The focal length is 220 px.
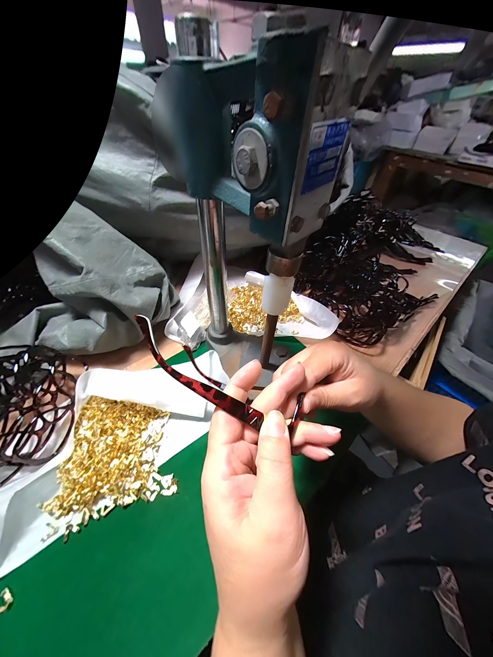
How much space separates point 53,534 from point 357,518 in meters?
0.345

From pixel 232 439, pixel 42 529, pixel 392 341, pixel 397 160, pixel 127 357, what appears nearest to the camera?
pixel 232 439

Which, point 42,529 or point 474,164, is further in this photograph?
point 474,164

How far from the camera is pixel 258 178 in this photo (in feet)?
0.450

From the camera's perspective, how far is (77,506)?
24.0cm

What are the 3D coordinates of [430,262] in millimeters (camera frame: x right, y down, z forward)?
(540, -194, 634)

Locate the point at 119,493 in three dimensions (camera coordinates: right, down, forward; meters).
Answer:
(-0.146, 0.190, 0.249)

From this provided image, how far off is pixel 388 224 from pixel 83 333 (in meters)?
0.800

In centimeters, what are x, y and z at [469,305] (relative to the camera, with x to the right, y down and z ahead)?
(74.7, -7.9, 72.4)

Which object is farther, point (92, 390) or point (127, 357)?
point (127, 357)

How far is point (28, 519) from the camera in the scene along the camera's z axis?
9.23 inches

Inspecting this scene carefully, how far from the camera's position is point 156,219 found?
0.384 meters

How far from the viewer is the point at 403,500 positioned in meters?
0.241

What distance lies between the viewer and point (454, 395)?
0.665 m

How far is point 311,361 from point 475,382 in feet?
2.322

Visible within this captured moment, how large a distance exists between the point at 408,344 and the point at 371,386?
326 millimetres

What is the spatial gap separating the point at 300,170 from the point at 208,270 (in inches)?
6.70

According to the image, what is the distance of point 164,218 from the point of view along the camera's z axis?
379 mm

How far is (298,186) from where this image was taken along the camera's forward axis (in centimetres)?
13.1

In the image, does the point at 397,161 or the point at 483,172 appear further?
the point at 397,161

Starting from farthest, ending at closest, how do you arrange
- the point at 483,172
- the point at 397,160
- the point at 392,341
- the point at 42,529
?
the point at 397,160 > the point at 483,172 > the point at 392,341 > the point at 42,529

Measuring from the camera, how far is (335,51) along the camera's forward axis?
3.81 inches

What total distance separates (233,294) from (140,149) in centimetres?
28.7
